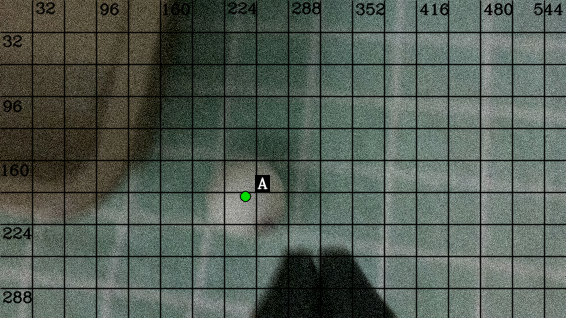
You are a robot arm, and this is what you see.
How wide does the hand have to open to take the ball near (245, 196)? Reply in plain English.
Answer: In reality, the ball near (245, 196) is 40 millimetres wide.
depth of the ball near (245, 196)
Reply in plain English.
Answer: Along the camera's viewing axis, the ball near (245, 196) is 282 millimetres out.
